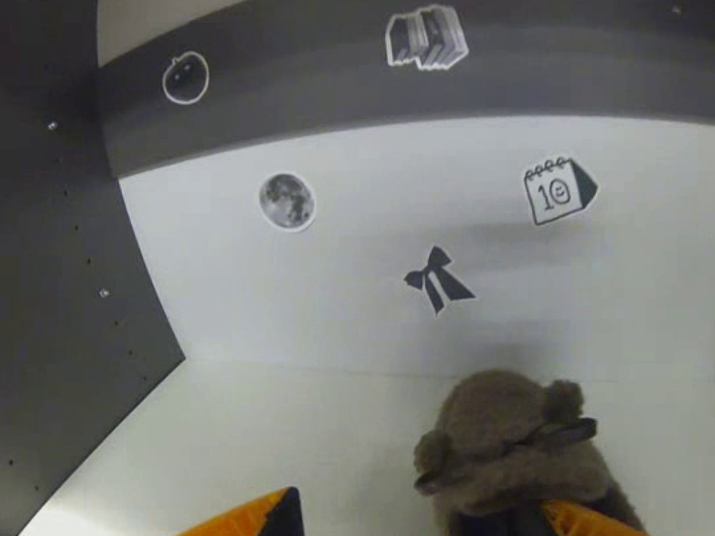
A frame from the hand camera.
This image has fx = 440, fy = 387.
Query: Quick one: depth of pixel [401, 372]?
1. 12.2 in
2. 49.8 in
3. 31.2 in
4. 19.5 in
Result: 1
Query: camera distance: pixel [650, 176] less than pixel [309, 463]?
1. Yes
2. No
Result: 1
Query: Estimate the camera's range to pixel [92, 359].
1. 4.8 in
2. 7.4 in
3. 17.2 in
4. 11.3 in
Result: 4
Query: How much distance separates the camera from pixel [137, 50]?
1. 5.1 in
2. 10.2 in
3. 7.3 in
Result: 2
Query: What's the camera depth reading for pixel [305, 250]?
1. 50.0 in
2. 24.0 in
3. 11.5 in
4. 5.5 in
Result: 3
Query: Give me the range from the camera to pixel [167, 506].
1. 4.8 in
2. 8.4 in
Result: 2
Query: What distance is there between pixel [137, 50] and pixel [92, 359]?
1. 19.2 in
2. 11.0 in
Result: 2
